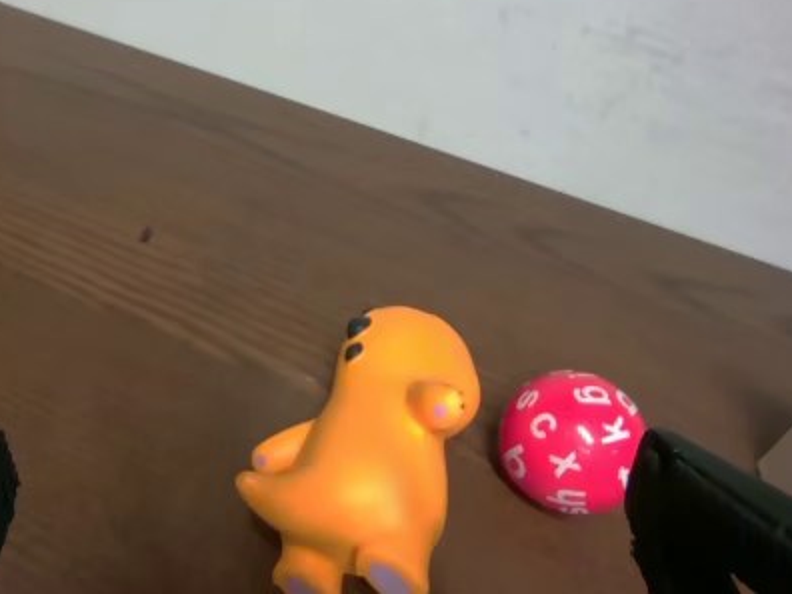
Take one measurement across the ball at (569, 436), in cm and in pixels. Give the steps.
True size ≈ 6.2 cm
Opposite edges: (548, 506), (589, 374)
Size in pixels = √((589 - 548)² + (506 - 374)²) = 138 px
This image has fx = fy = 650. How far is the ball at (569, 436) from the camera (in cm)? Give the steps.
Depth = focal length × true size / size in pixels = 650 × 6.2 / 138 = 29.2 cm
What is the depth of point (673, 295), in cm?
49.4
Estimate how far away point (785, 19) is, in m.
0.482
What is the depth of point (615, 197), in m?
0.587
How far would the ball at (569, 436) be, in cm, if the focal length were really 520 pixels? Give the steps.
Depth = focal length × true size / size in pixels = 520 × 6.2 / 138 = 23.4 cm
